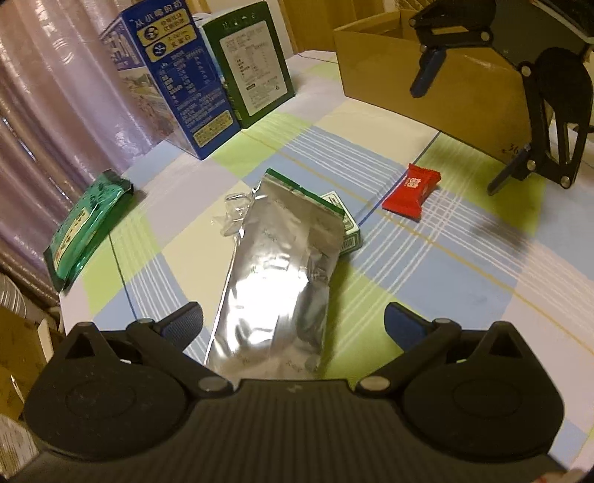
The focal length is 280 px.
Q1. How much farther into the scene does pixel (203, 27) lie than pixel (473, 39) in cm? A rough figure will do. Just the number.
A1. 18

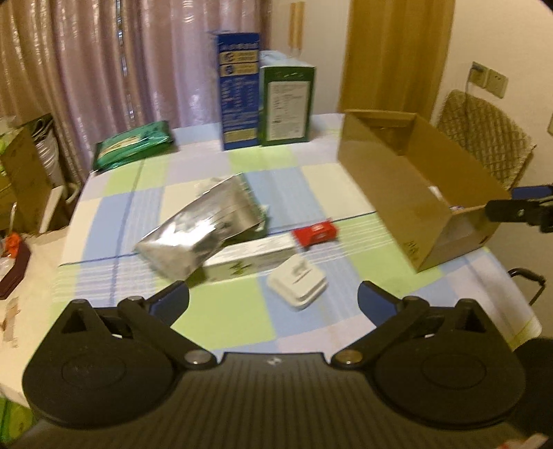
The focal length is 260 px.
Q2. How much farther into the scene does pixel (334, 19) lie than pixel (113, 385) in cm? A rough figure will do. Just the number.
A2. 63

